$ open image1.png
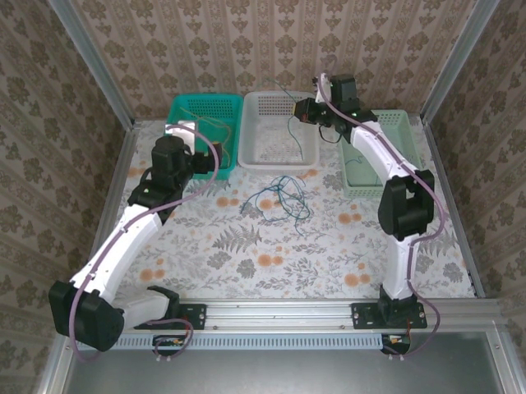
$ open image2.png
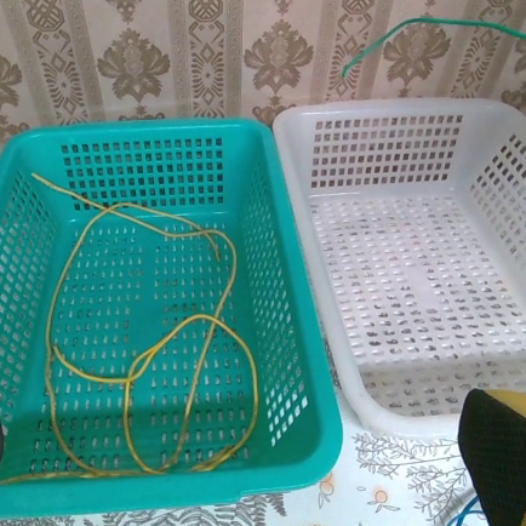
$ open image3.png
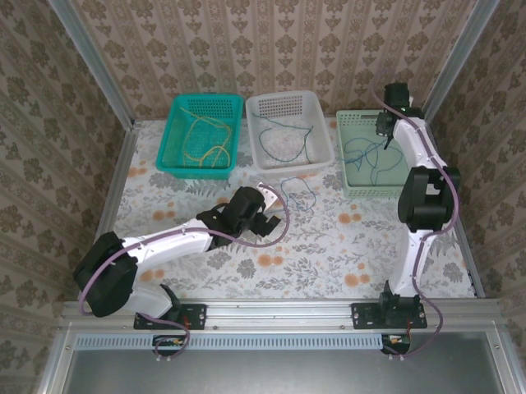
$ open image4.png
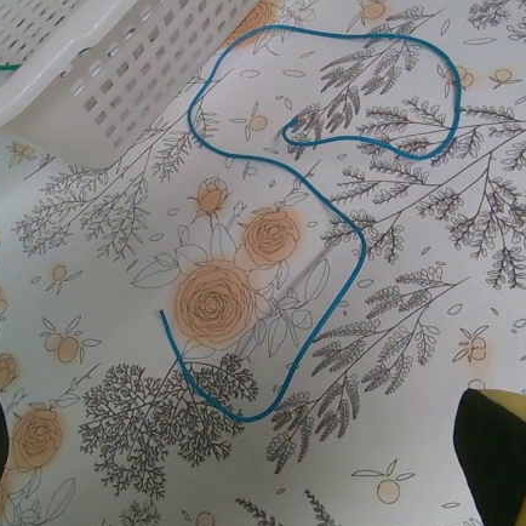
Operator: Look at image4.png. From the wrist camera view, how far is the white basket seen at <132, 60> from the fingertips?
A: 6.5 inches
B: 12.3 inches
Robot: A
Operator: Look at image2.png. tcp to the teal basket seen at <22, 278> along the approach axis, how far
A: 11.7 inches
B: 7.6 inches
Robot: A
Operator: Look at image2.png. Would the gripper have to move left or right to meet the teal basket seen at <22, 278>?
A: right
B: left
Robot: B
